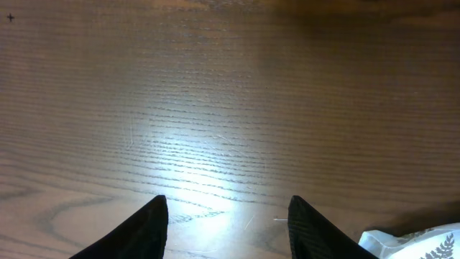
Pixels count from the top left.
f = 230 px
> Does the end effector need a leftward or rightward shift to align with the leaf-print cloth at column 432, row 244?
right
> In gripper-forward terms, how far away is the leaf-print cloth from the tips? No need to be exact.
72 millimeters
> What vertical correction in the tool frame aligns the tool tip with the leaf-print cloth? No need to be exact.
106 millimeters down
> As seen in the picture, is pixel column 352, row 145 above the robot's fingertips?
yes
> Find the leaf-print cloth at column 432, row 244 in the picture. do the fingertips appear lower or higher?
higher
